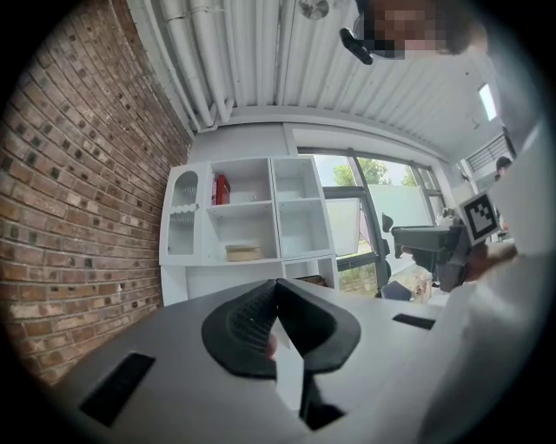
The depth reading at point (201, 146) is 1.21 m.
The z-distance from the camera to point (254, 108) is 1.24 m.
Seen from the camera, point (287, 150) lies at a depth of 1.27 m.
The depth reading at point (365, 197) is 1.55 m.
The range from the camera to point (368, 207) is 1.51 m.
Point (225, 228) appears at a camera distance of 0.92 m.
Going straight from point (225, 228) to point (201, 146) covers 1.01 m.
